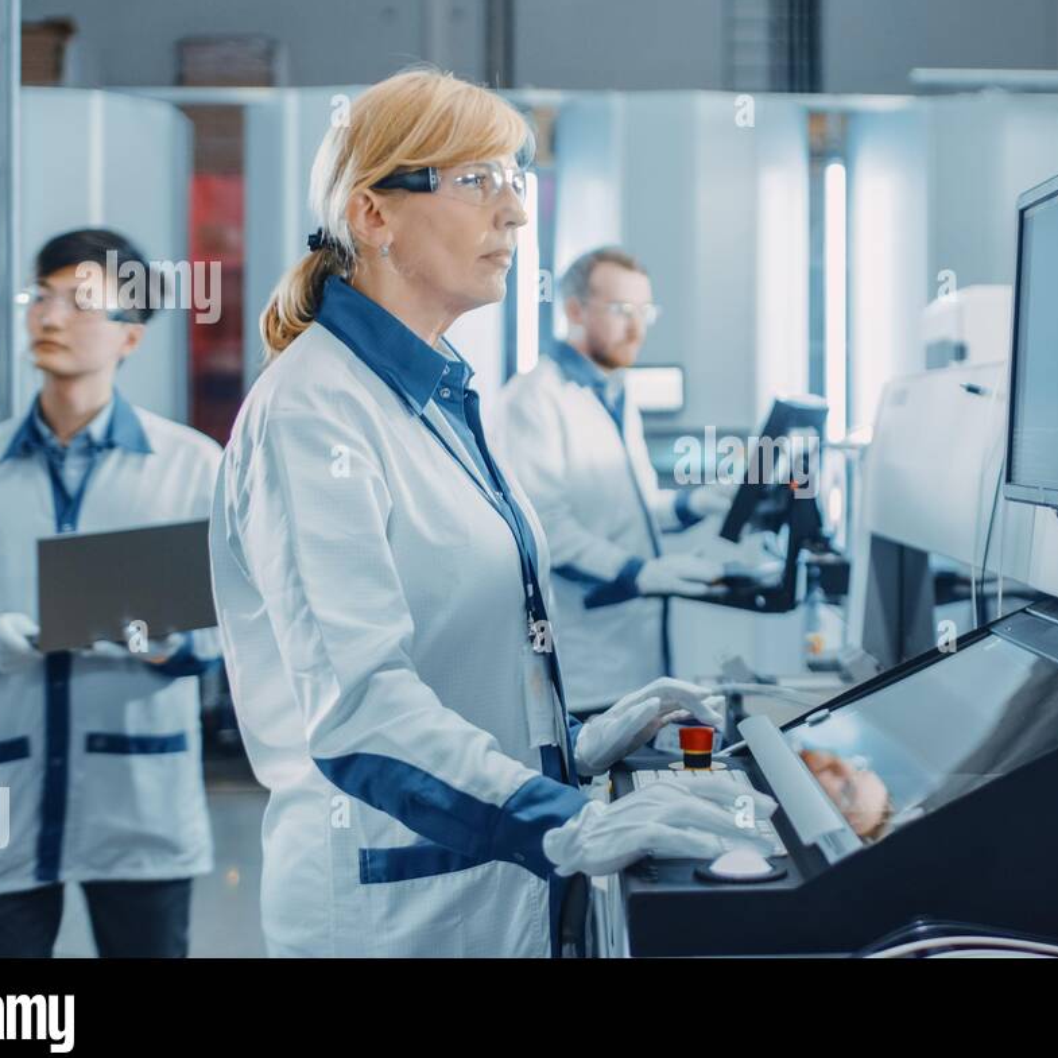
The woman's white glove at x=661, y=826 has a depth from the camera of 6.1 ft.
